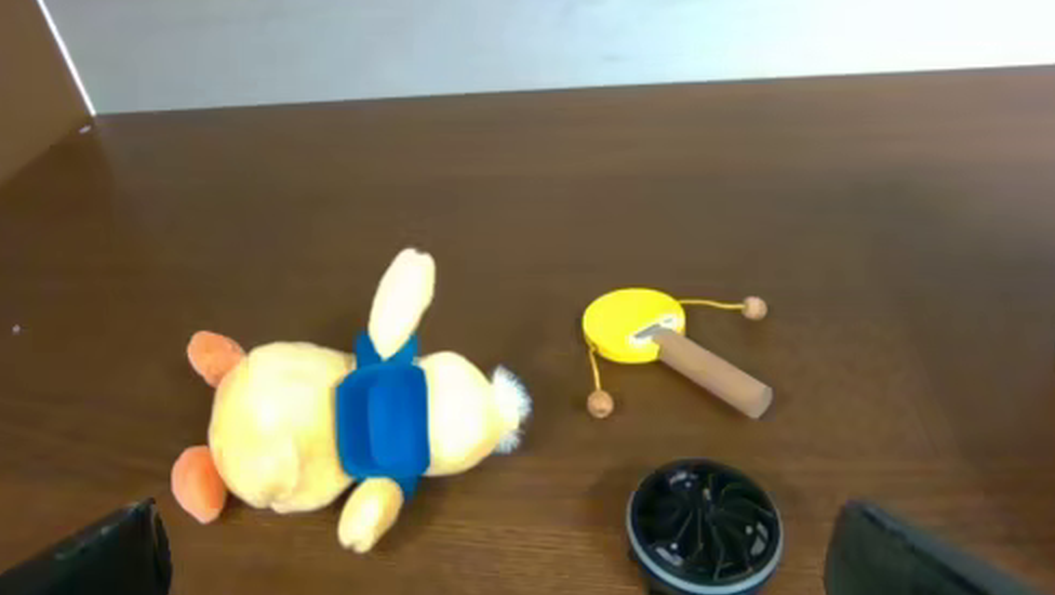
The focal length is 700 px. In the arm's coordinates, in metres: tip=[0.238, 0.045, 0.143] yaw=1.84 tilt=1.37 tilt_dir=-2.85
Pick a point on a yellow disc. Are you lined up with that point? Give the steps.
Yellow disc: at (625, 310)
Where the gripper would land if lowered straight down: below the picture
Offset right in the picture: about 0.045 m
Offset up in the picture: about 0.216 m
Picture right, in the arm's axes = (cos(yaw), sin(yaw)) = (cos(1.84), sin(1.84)) = (-0.266, 0.964)
Picture up, in the arm's axes = (-sin(yaw), cos(yaw)) = (-0.964, -0.266)
Move = offset right * picture right + offset up * picture up = 0.045 * (-0.266, 0.964) + 0.216 * (-0.964, -0.266) = (-0.220, -0.014) m
Target = tip + move = (0.238, 0.045) + (-0.220, -0.014) = (0.018, 0.031) m
Length of the move = sqrt((-0.220)^2 + (-0.014)^2) = 0.220 m
Lined up (within 0.02 m)? 0.220 >= 0.02, so no
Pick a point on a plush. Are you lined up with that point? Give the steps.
Plush: at (366, 420)
Where the gripper would land if lowered straight down: below the picture
Offset right in the picture: about -0.063 m
Offset up in the picture: about 0.123 m
Picture right, in the arm's axes = (cos(yaw), sin(yaw)) = (cos(1.84), sin(1.84)) = (-0.266, 0.964)
Picture up, in the arm's axes = (-sin(yaw), cos(yaw)) = (-0.964, -0.266)
Move = offset right * picture right + offset up * picture up = -0.063 * (-0.266, 0.964) + 0.123 * (-0.964, -0.266) = (-0.102, -0.093) m
Target = tip + move = (0.238, 0.045) + (-0.102, -0.093) = (0.136, -0.048) m
Length of the move = sqrt((-0.102)^2 + (-0.093)^2) = 0.138 m
Lined up (within 0.02 m)? 0.138 >= 0.02, so no
